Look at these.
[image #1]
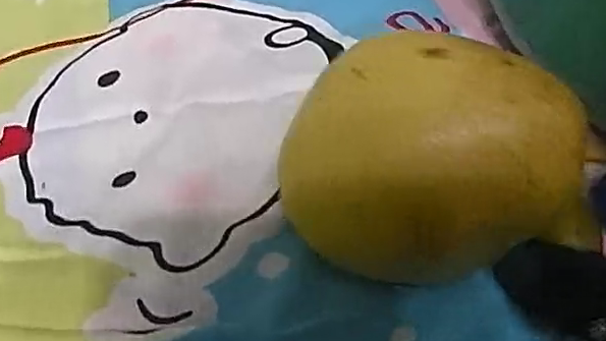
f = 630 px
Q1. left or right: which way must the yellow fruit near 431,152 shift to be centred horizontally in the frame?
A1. left

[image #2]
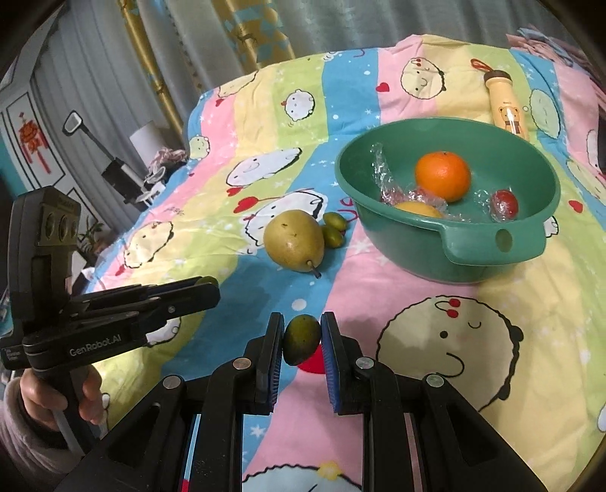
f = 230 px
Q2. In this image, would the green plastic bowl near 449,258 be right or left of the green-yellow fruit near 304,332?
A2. right

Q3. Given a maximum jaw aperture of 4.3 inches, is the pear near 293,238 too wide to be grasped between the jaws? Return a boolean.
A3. false

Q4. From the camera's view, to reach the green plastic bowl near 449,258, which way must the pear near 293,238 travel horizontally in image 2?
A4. right

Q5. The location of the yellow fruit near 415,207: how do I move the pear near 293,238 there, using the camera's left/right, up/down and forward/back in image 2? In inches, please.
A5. right by 3.7 inches / up by 0.9 inches / back by 1.2 inches

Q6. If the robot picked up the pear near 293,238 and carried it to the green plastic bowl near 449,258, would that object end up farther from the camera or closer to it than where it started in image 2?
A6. closer

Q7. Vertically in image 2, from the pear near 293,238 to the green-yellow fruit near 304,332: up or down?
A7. down

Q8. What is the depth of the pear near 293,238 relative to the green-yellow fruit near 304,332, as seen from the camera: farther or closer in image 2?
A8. farther

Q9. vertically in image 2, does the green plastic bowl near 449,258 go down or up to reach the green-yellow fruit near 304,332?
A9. down

